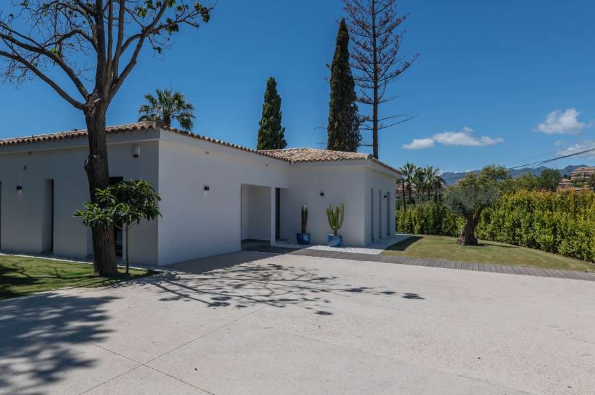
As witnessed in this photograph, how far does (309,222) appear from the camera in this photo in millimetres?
16185

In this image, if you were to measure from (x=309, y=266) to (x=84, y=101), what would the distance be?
7250 mm

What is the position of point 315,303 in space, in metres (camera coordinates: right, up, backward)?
(0.25, -1.80, -6.61)

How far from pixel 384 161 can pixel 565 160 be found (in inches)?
781

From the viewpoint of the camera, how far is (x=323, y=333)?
16.4ft

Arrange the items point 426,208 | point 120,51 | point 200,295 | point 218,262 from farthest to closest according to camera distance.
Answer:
point 426,208
point 218,262
point 120,51
point 200,295

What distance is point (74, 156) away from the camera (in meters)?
10.9

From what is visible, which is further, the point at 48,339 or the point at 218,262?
the point at 218,262

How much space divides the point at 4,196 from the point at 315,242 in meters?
11.5

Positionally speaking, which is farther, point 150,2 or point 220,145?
point 220,145

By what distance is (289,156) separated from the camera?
57.2ft

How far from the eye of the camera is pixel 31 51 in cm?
872

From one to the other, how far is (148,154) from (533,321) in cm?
885

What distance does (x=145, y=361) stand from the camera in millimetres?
3812

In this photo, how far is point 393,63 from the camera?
2472 cm

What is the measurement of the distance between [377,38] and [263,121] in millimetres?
9458

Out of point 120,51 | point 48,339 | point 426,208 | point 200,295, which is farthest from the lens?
point 426,208

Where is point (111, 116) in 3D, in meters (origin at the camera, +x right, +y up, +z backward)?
(-4.96, 2.13, -9.75)

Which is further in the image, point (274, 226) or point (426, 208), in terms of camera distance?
point (426, 208)

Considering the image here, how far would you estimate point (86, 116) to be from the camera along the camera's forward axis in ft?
28.4

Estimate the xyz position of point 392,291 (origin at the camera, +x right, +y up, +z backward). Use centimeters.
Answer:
(179, -184, -771)

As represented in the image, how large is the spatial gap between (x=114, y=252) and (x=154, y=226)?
5.44 ft

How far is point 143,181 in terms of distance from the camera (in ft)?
27.8
